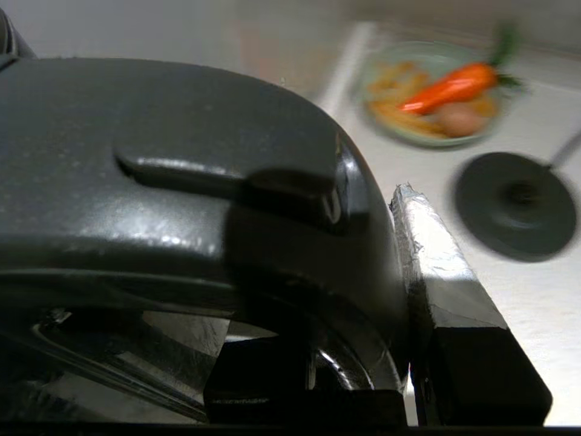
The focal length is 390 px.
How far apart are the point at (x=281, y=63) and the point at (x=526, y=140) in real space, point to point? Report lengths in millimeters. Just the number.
352
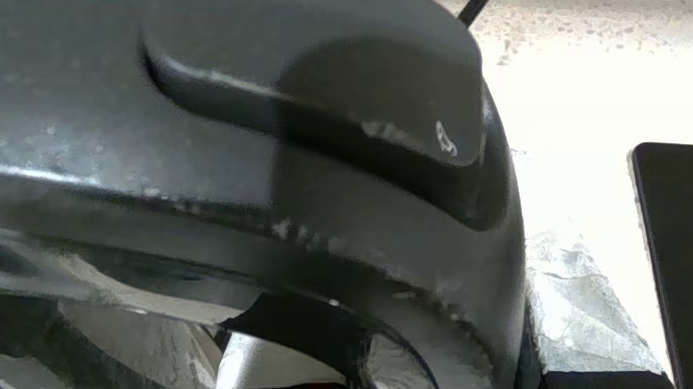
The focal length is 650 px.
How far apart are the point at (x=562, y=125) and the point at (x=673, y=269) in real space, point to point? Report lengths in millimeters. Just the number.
99
